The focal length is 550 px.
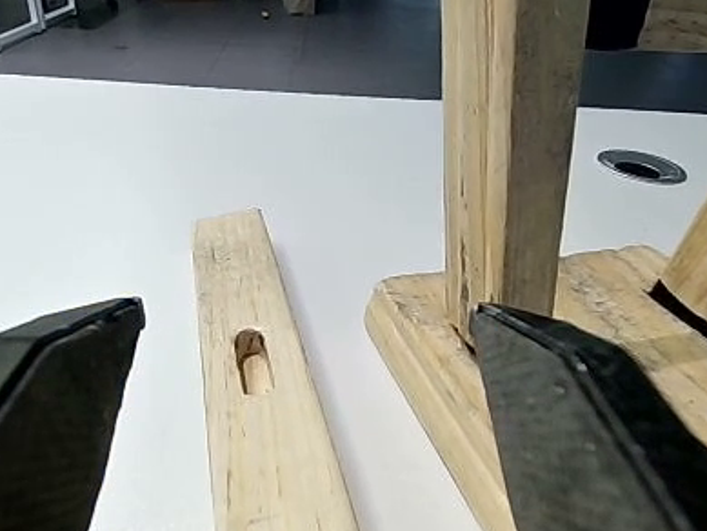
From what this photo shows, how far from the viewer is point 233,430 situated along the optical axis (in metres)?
0.162

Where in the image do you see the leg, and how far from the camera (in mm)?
(268, 428), 163 mm

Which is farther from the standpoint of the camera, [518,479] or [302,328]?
[302,328]

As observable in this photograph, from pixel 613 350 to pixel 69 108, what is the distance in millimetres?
465

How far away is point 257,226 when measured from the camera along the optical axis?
26.8 centimetres

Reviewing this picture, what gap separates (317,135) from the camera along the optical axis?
1.403 feet

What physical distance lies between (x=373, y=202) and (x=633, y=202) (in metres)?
0.172

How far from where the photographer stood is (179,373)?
207mm

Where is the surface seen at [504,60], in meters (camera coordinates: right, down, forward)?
(0.035, -0.047, 0.132)

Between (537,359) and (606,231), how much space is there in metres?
0.289

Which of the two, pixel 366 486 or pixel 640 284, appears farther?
pixel 640 284

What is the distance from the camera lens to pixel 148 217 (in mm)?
303

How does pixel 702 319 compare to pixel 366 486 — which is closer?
pixel 366 486

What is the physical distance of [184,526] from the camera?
0.156 m

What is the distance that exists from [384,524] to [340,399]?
5.2 cm

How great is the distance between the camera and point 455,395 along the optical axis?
0.590ft

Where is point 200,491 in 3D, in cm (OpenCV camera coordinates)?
(-4.8, 7.1, 16.6)

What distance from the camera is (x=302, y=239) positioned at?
297 mm
